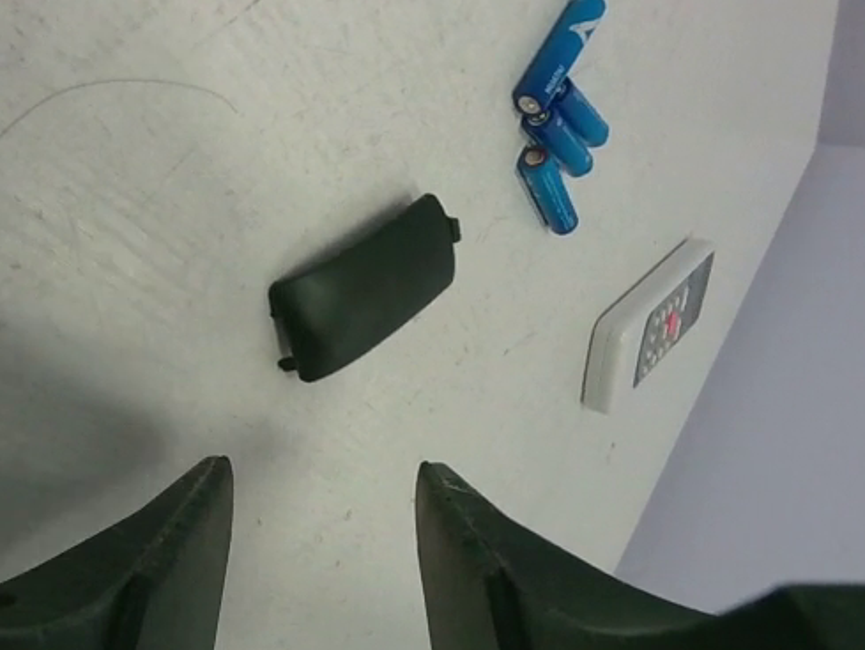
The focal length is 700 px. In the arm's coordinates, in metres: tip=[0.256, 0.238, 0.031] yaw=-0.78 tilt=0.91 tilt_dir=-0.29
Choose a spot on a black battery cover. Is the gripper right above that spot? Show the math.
Black battery cover: at (359, 287)
Going straight down, the gripper lands at: (235, 429)
Error right in the picture ~ 0.031 m
Error up in the picture ~ 0.030 m
Picture right, in the arm's axes = (cos(yaw), sin(yaw)) = (cos(-0.78), sin(-0.78)) = (0.711, -0.703)
Picture up, in the arm's axes = (-sin(yaw), cos(yaw)) = (0.703, 0.711)
Move = error right * picture right + error up * picture up = 0.031 * (0.711, -0.703) + 0.030 * (0.703, 0.711) = (0.043, 0.000) m
Target = tip + move = (0.256, 0.238) + (0.043, 0.000) = (0.299, 0.238) m
Distance to move = sqrt(0.043**2 + 0.000**2) = 0.043 m
Lined up (within 0.02 m)? 0.043 >= 0.02, so no
